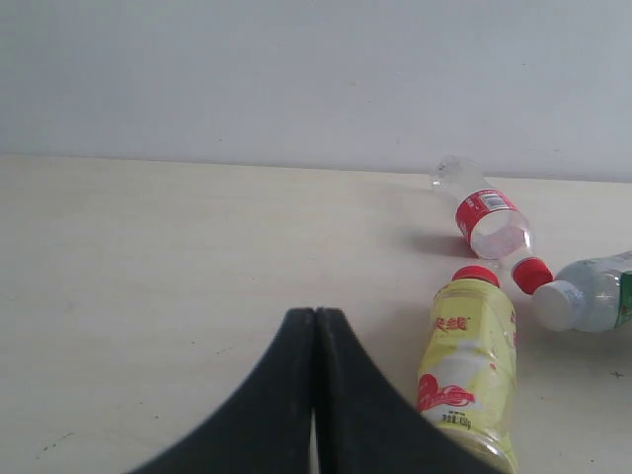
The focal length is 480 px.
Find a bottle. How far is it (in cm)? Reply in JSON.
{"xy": [466, 374], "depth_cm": 30.3}
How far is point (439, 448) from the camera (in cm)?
6.4
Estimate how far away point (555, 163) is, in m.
0.756
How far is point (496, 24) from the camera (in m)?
0.630
